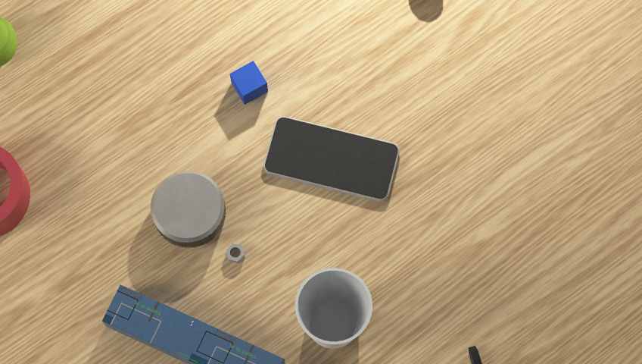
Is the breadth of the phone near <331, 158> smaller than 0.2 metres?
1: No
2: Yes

2

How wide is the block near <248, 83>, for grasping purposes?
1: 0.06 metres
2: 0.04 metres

2

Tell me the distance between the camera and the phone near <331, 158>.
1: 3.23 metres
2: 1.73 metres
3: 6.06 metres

2

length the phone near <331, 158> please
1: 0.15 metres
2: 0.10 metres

1

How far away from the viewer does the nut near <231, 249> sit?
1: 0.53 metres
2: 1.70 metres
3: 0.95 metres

2

